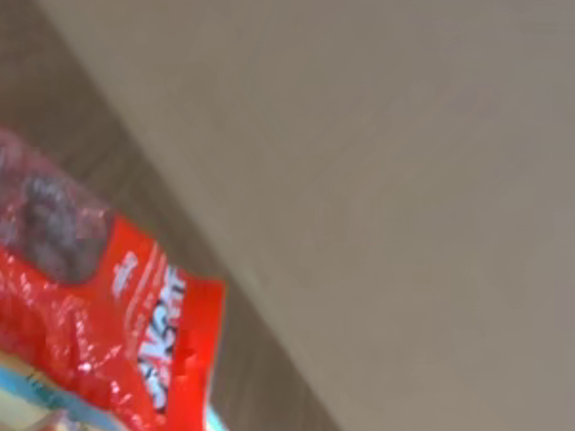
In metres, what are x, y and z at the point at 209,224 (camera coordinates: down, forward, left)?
(0.006, 0.473, 0.059)

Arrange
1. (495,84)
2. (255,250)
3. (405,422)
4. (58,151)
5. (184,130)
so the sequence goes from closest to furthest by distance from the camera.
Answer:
1. (58,151)
2. (495,84)
3. (184,130)
4. (255,250)
5. (405,422)

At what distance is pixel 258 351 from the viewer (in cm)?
47.4

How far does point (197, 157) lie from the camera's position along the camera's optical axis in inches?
17.46

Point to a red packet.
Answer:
(42, 271)

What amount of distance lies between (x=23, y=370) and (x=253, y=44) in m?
0.260

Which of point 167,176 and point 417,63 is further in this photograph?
point 167,176

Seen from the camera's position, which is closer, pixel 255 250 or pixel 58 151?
pixel 58 151

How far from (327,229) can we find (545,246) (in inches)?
6.05

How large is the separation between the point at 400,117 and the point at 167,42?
0.538 feet

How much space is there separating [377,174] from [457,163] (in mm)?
55

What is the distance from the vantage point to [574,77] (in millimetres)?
384

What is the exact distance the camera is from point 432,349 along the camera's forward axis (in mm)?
493

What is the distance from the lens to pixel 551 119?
397mm

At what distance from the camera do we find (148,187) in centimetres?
42.8

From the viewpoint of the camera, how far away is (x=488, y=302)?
1.513 feet

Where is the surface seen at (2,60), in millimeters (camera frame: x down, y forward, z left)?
(-86, 338, 158)

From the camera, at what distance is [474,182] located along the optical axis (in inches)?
16.67
